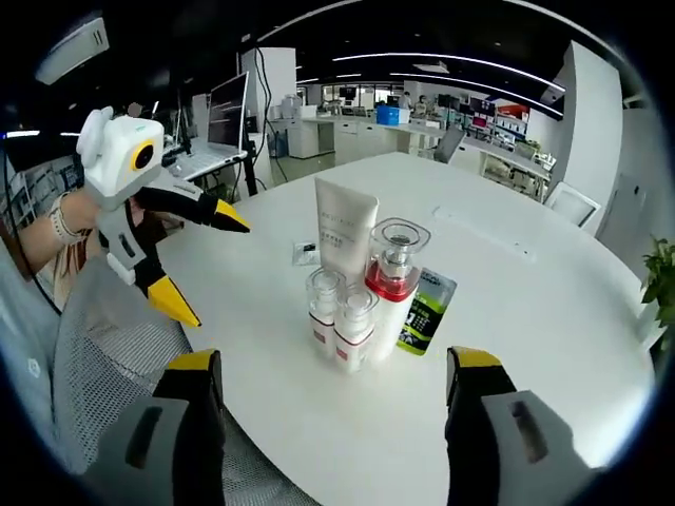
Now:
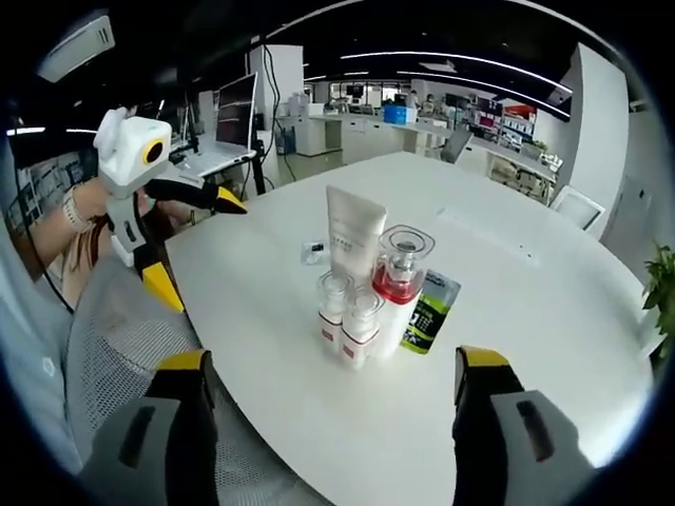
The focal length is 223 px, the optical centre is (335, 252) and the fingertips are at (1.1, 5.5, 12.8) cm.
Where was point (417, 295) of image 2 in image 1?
[412, 292]
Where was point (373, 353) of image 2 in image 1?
[368, 355]
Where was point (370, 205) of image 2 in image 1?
[360, 196]
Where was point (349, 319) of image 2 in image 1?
[341, 319]
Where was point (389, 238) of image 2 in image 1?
[382, 231]
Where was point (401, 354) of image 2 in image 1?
[397, 356]
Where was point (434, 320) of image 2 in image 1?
[430, 320]
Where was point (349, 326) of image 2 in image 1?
[342, 326]
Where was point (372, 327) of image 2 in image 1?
[366, 327]
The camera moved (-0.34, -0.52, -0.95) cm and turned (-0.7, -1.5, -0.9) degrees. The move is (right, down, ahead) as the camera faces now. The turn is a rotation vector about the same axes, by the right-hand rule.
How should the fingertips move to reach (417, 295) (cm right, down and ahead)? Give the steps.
Same point in image 1: (412, 292)
Lens distortion: small
Without the rotation = (412, 292) rotated by (0.7, 1.5, 0.9) degrees = (418, 291)
Shift in y = 291 - 295 = -4 px, too small to triangulate
Estimated depth: about 17.7 cm
Right of the camera: about 6.9 cm
Down from the camera: about 3.6 cm
From the fingertips = (right, down, depth) - fingertips = (6.9, 3.6, 17.7) - (1.1, 5.5, 12.8) = (5.8, -1.9, 4.9) cm
Would closing now pinch that exact spot? no
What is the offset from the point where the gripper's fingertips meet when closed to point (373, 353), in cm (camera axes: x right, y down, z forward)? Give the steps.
Same point in image 1: (368, 355)
Lens distortion: small
Without the rotation = (368, 355) rotated by (0.7, 1.5, 0.9) degrees = (372, 353)
Shift in x = 372 - 373 = -1 px, too small to triangulate
Estimated depth: about 22.9 cm
Right of the camera: about 4.4 cm
Down from the camera: about 11.3 cm
From the fingertips = (right, down, depth) - fingertips = (4.4, 11.3, 22.9) - (1.1, 5.5, 12.8) = (3.3, 5.8, 10.1) cm
Would closing now pinch that exact spot? no
